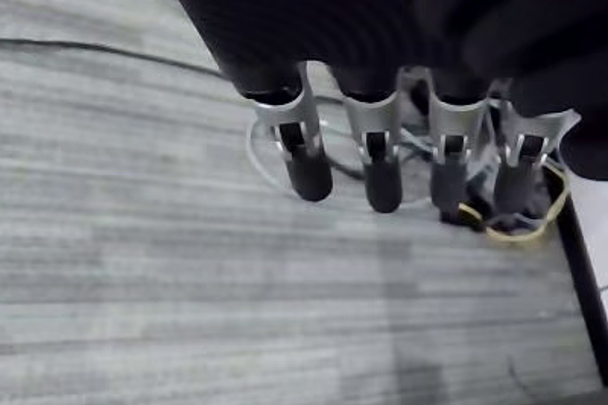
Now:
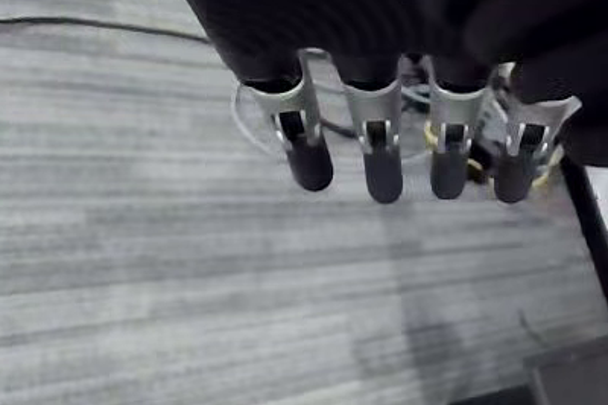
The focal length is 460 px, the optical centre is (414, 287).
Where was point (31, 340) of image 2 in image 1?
[19, 351]
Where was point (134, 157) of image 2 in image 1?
[146, 180]
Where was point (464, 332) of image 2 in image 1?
[452, 377]
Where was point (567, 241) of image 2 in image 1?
[559, 294]
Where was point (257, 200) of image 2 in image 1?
[261, 230]
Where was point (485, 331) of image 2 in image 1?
[474, 377]
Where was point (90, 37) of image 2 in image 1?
[118, 65]
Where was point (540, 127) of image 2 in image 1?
moved
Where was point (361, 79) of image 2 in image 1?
moved
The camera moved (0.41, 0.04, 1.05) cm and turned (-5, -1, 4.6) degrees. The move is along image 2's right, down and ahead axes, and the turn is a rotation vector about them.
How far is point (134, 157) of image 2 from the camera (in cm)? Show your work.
Same point in image 1: (146, 180)
Lens distortion: small
Corrected for the turn = (146, 180) rotated by (5, 1, -4.6) degrees = (141, 160)
Shift in x = 141 - 134 = 7 px, too small to triangulate
Estimated depth: about 61.2 cm
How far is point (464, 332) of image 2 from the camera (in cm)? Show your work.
Same point in image 1: (452, 377)
Lens distortion: small
Corrected for the turn = (452, 377) rotated by (5, 1, -4.6) degrees = (465, 332)
Shift in x = 465 - 464 = 1 px, too small to triangulate
Estimated depth: about 76.9 cm
